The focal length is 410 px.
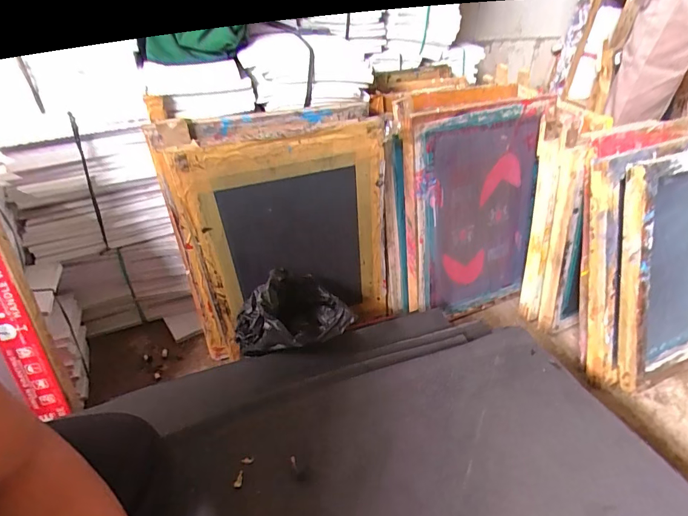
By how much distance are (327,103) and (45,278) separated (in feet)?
1.97

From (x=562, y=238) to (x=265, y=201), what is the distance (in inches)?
22.93

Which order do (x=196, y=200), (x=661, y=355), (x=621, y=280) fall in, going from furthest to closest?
(x=661, y=355), (x=621, y=280), (x=196, y=200)

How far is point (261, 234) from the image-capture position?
0.74 m

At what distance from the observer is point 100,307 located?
33.28 inches

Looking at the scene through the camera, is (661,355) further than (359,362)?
Yes

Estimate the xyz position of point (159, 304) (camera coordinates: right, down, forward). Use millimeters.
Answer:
(-394, 102, 899)

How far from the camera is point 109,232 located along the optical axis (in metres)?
0.79

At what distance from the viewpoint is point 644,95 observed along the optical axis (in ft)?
3.13

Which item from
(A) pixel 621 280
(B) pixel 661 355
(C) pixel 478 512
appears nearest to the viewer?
(C) pixel 478 512

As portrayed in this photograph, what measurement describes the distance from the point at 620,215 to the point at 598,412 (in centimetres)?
34.0

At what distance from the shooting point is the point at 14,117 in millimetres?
670

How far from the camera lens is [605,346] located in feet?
2.48

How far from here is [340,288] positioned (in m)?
0.82

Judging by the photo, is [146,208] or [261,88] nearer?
[261,88]

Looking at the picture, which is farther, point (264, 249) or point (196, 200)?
point (264, 249)

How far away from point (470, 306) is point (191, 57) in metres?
0.74

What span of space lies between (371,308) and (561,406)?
41.5cm

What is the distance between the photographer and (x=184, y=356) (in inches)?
33.83

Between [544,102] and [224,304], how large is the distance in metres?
0.73

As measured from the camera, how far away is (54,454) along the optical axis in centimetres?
34.1

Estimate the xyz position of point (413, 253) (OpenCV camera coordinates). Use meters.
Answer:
(0.144, -0.008, 0.837)

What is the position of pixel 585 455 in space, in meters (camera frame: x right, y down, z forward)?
(0.341, 0.279, 0.545)
